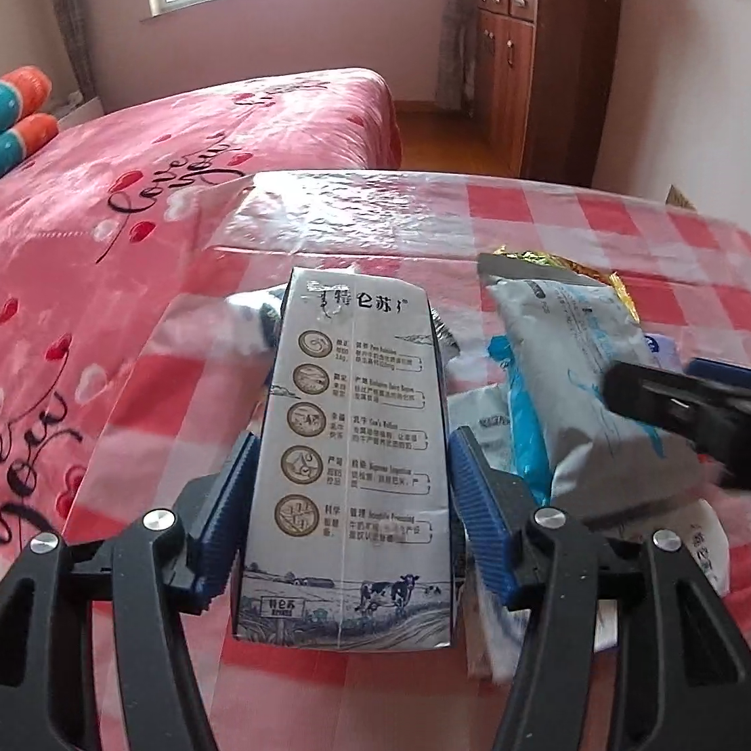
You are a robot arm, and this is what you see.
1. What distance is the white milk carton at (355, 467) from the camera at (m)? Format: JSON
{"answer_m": 0.10}
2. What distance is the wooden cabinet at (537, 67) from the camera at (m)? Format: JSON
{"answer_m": 1.07}
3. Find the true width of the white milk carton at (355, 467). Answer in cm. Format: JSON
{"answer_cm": 5}
